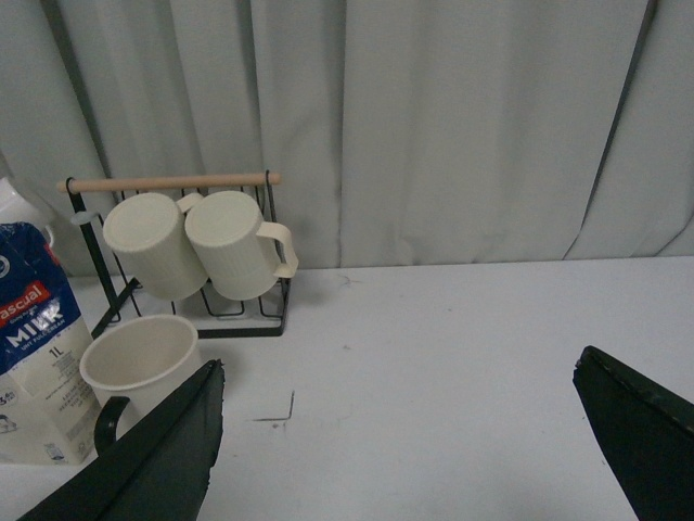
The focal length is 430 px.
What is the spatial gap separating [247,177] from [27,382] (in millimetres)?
279

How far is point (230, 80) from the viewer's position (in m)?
0.457

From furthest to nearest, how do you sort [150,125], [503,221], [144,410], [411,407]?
[503,221] → [150,125] → [411,407] → [144,410]

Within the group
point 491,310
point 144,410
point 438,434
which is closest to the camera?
point 144,410

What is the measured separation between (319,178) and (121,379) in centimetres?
31.3

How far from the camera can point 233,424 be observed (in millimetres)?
403

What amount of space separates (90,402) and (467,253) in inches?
19.67

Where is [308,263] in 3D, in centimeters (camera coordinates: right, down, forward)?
(-5.7, -0.4, 63.6)

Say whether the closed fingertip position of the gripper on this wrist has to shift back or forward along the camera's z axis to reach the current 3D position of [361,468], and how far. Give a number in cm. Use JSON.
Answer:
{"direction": "forward", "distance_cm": 26.2}

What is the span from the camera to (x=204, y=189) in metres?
0.497

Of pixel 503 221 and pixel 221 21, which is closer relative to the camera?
pixel 221 21

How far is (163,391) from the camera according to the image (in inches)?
13.43

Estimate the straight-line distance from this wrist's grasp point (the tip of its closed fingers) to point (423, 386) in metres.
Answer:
0.363

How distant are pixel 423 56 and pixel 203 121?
0.250m

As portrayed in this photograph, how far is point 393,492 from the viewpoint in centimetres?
34.4

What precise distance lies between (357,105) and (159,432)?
45.3 centimetres

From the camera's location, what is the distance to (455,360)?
0.473m

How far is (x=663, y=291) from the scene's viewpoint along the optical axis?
0.580 metres

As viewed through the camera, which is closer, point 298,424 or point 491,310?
point 298,424

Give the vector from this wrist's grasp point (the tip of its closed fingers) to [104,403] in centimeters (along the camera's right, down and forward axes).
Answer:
(-20.1, 8.7, 23.9)

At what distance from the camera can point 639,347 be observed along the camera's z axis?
1.597ft

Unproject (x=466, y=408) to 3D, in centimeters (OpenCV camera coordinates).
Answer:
(11.5, 13.8, 41.6)

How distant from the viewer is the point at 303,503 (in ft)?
1.109

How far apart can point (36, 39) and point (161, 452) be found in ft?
1.739

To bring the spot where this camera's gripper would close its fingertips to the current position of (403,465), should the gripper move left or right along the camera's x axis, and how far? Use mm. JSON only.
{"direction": "right", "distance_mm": 40}

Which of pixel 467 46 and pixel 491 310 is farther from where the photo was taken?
pixel 491 310

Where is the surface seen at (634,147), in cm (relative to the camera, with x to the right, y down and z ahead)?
(35.0, -14.5, 52.1)
